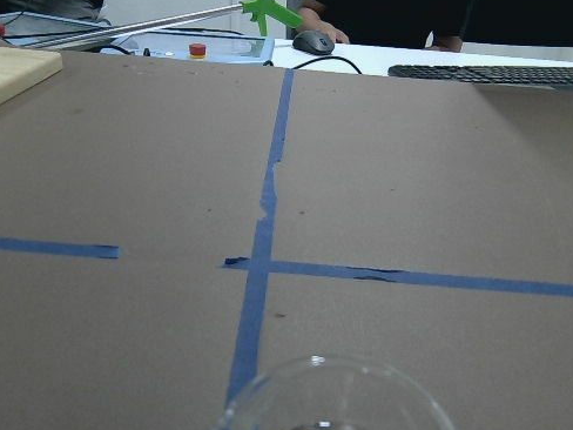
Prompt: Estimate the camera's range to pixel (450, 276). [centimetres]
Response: 28.0 cm from the camera.

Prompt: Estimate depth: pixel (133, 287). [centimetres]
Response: The depth is 25.2 cm.

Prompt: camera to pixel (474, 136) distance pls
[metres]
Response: The depth is 0.469 m.

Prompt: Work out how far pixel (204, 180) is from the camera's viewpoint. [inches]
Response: Roughly 14.0 in.

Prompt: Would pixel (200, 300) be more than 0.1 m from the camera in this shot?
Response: yep

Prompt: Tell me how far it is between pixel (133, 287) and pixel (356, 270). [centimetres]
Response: Around 11.0 cm, point to point.

